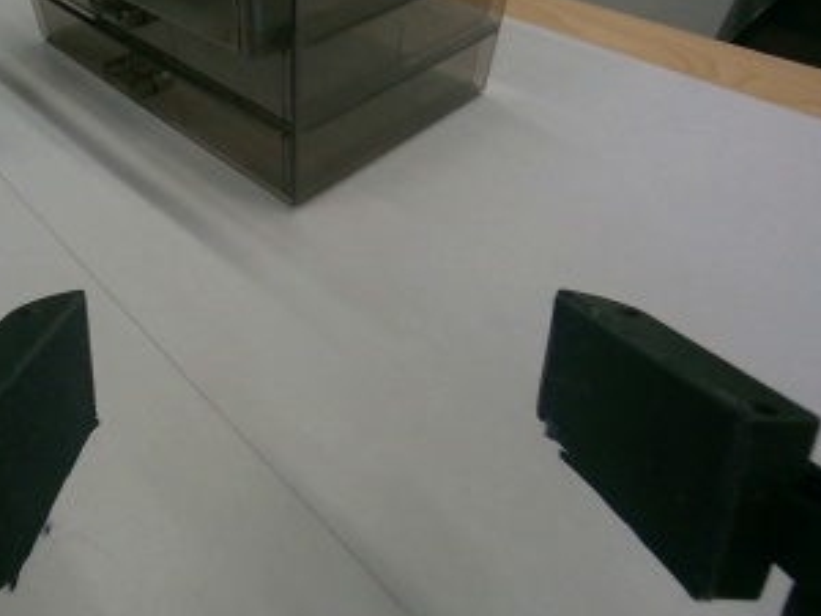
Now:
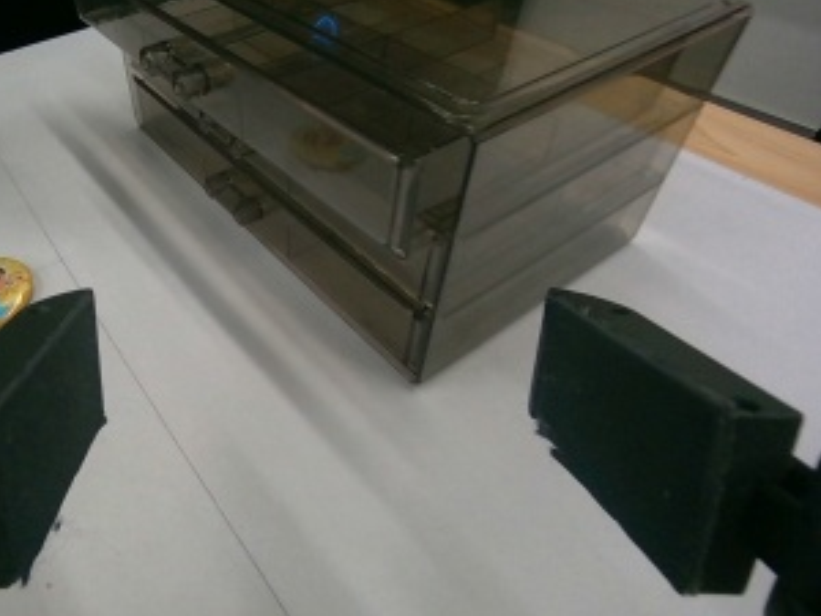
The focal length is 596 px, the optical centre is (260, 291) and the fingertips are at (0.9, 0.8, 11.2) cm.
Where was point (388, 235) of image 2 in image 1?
[236, 39]
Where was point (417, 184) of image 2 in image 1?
out of view
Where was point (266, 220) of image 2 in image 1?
[162, 94]
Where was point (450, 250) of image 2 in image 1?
[294, 57]
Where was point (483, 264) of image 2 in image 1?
[333, 81]
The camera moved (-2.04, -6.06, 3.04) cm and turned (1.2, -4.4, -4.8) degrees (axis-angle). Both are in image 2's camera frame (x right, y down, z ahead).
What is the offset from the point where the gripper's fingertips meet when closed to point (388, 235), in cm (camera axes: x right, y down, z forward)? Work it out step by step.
Match in image 1: (236, 39)
Lens distortion: small
Without the rotation = (236, 39) rotated by (-1.2, 4.4, 4.8) degrees = (302, 54)
Shift in y = 54 − 235 = -181 px
Pixels from centre = 54 − 291 = -237 px
Depth = (focal length × move down − pixels from centre × move ahead) / shift = (596 × (-6.06) − (-237) × 3.04) / (-181) = (-3611.76 − (-720.48)) / (-181) = -2891.28 / (-181) = 16.0 cm
Right of the camera = (x − centre x) × depth / focal length = (388 − 260) × 16.0 / 596 = 3.4 cm
Down from the camera = (y − centre y) × depth / focal length = (235 − 291) × 16.0 / 596 = -1.5 cm
Offset = (right, down, depth) − fingertips = (3.4, -1.5, 16.0) − (0.9, 0.8, 11.2) = (2.5, -2.3, 4.8) cm
Would the fingertips close on that exact spot? no
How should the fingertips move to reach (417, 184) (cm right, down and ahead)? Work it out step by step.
Match in image 1: out of view, so can't triangulate
Estimated depth ≈ 14.8 cm
Right of the camera = (x − centre x) × depth / focal length = (417 − 260) × 14.8 / 596 = 3.9 cm
Down from the camera = (y − centre y) × depth / focal length = (184 − 291) × 14.8 / 596 = -2.7 cm
Offset = (right, down, depth) − fingertips = (3.9, -2.7, 14.8) − (0.9, 0.8, 11.2) = (3.0, -3.5, 3.6) cm
Would the fingertips close on that exact spot? no
